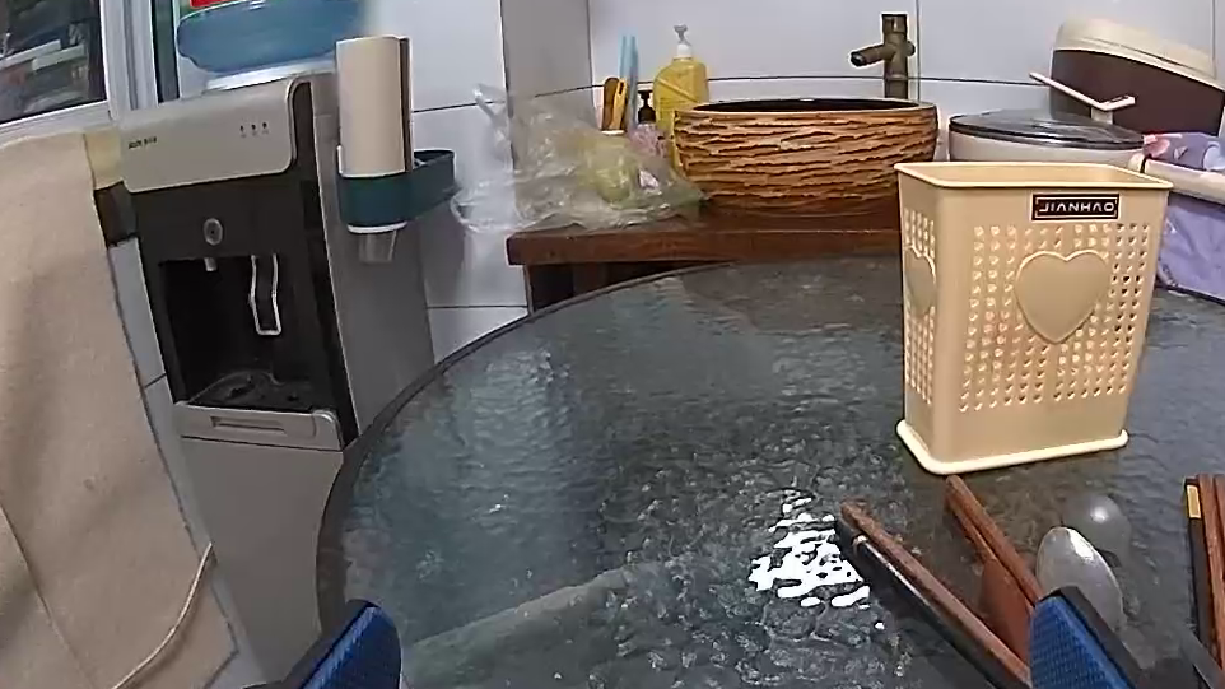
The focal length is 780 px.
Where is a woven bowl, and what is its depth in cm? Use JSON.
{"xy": [751, 152], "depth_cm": 98.5}
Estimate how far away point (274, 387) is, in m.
0.950
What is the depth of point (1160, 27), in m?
1.193
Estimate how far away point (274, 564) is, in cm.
101.3
